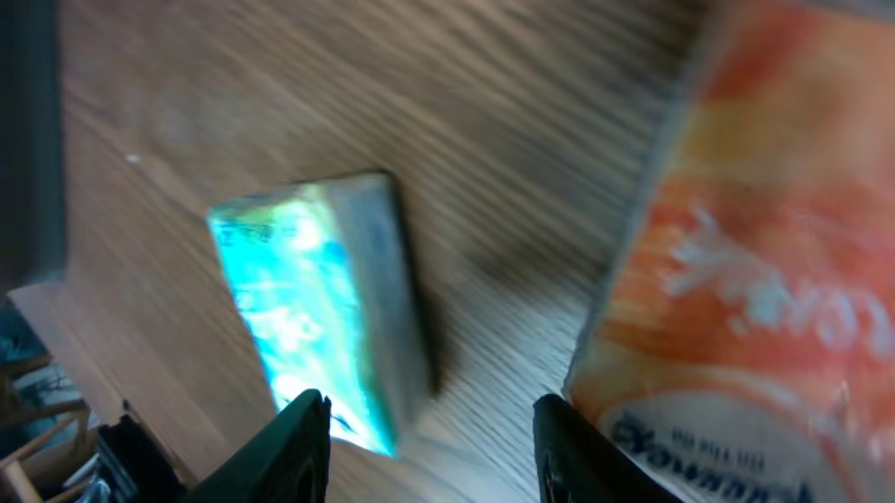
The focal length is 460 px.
Was the camera aimed too far left to have the orange packet located at (732, 379) centred? Answer in JSON.
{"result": "yes"}
In a depth map from this camera where larger values mean farther, would the teal packet located at (309, 239) have a smaller value than the orange packet located at (732, 379)? Answer in JSON.
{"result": "no"}
Using a heat-style depth colormap where near is light and far is dark, would the teal packet located at (309, 239) or the orange packet located at (732, 379) be the darker patch? Answer the orange packet located at (732, 379) or the teal packet located at (309, 239). Answer in JSON.
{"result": "the teal packet"}
Which direction should a lid resting on the orange packet located at (732, 379) be shifted in the image to cover the teal packet located at (309, 239) instead, left or right? Answer in JSON.
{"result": "left"}
If this picture were rotated 90 degrees clockwise, which of the teal packet located at (309, 239) or the orange packet located at (732, 379) would be further left? Answer in JSON.
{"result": "the orange packet"}
